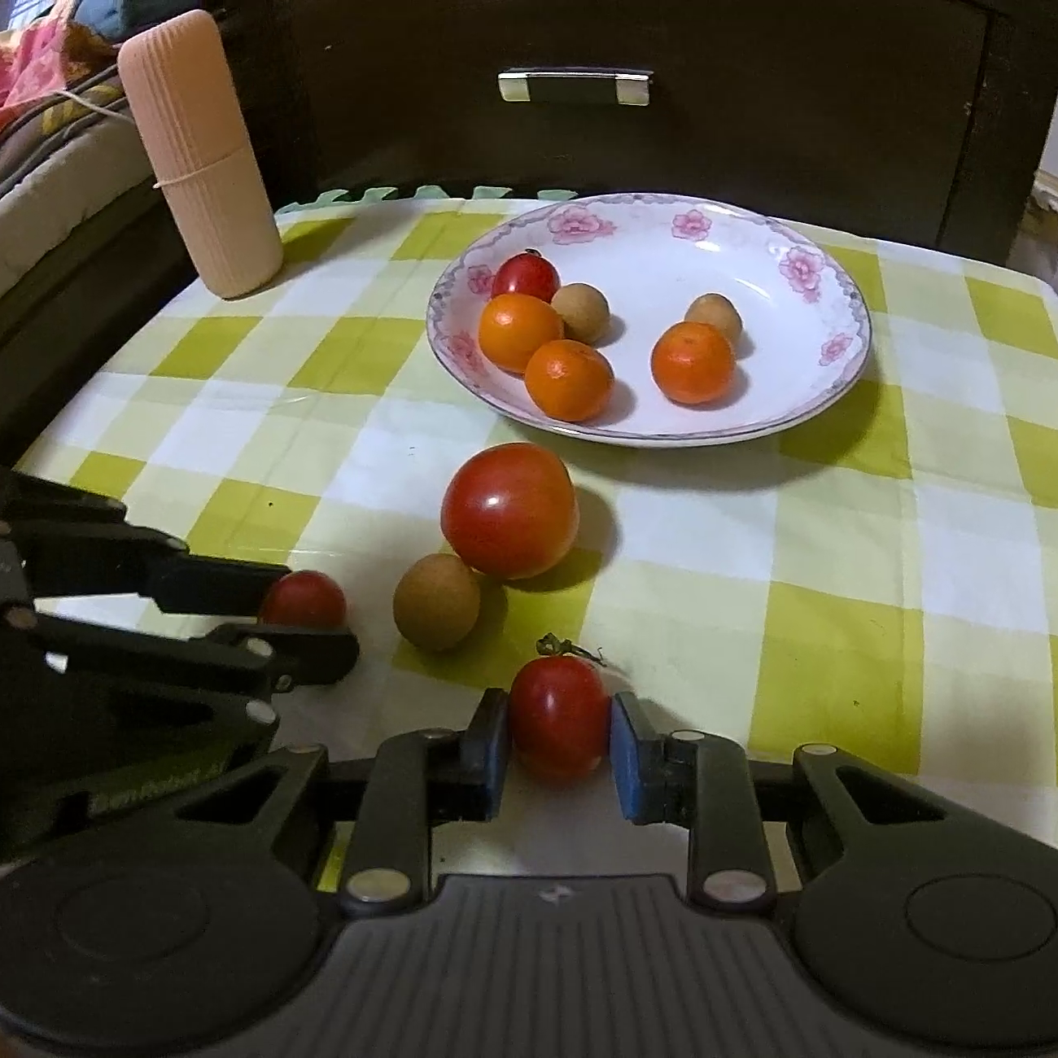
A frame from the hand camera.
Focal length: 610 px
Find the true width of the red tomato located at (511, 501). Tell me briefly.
Close to 4.2 cm.
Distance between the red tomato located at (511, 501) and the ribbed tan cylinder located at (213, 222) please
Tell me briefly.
27.5 cm
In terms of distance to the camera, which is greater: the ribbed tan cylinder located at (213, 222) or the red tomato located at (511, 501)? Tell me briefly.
The ribbed tan cylinder is the more distant one.
